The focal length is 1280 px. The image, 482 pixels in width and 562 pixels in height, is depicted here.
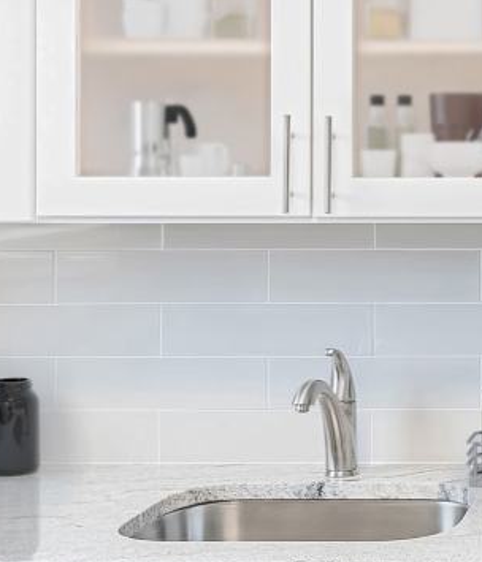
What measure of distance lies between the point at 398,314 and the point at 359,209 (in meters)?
0.41

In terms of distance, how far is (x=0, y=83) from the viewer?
2118mm

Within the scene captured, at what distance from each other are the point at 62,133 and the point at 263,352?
2.04 ft

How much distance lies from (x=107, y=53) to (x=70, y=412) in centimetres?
73

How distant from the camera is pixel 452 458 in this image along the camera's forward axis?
2452 mm

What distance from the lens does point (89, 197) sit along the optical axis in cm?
213

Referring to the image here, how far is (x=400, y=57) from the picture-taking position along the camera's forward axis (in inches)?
82.9

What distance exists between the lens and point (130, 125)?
7.03 feet

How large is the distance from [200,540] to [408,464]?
44cm

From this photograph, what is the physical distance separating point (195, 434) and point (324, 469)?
257 millimetres

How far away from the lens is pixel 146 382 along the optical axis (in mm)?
2487

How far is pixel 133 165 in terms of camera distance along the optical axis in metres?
2.14

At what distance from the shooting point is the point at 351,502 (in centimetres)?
228

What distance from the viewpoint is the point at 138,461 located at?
2.49m

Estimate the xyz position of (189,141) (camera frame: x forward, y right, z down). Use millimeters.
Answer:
(2134, -86, -232)

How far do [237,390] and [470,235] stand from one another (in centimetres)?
54

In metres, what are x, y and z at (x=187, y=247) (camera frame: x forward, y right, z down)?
(2.47, -0.10, -0.06)

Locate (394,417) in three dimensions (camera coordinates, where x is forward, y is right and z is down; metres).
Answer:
(2.46, 0.29, 0.26)
